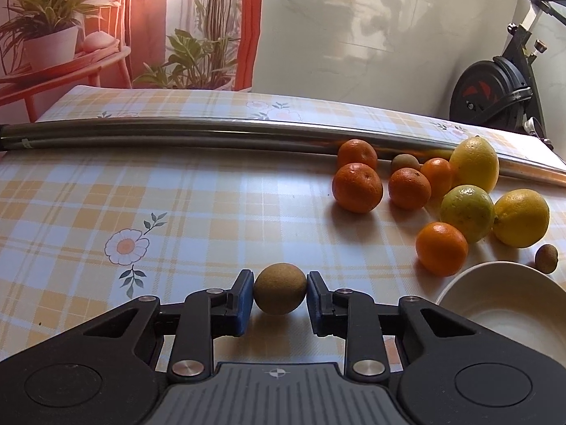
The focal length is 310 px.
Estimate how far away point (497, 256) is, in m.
0.217
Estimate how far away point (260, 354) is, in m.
0.146
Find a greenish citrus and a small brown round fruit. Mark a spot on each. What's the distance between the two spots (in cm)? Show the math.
Greenish citrus: at (468, 213), depth ≈ 20.2 cm
Small brown round fruit: at (280, 293), depth ≈ 13.5 cm
Difference across the image ≈ 14.7 cm
Depth difference = 20.2 - 13.5 = 6.7 cm
Distance = √(difference across the image² + depth difference²) = √(14.7² + 6.7²) = 16.2 cm
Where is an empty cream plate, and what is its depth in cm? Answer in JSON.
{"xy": [530, 322], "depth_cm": 16.1}
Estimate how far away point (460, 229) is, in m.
0.207
